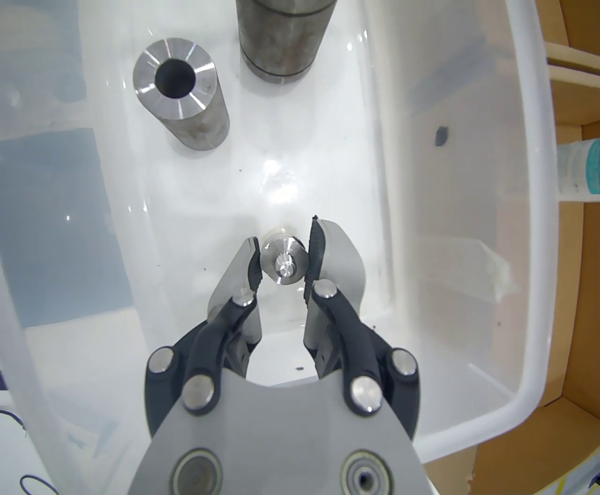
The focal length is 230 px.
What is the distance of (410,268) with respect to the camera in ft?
0.522

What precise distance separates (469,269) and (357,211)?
0.265ft

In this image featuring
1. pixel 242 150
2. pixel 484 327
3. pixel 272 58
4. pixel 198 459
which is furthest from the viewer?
pixel 242 150

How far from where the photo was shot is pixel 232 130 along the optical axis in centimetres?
15.1

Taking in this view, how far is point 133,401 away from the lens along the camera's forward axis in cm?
16.5

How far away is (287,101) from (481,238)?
14.2cm

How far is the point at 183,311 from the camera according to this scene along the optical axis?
161 mm

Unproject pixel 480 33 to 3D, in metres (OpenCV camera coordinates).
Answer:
(0.078, -0.083, 0.082)

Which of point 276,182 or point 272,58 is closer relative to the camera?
point 272,58

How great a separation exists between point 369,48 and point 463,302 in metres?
0.179

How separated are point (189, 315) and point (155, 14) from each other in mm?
207

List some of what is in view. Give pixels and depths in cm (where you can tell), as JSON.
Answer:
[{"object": "darker cylinder", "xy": [281, 38], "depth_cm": 10.8}, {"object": "silver hollow cylinder", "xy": [179, 93], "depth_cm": 10.8}, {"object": "clear plastic bin", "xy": [529, 233]}]

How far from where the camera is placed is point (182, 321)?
0.161 meters

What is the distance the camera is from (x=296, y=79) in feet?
0.493

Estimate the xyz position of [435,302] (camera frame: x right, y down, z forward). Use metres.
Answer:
(0.090, 0.043, 0.138)

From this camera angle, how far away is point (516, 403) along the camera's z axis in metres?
0.088

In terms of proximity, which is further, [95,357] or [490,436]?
[95,357]

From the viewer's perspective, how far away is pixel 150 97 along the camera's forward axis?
0.318 ft
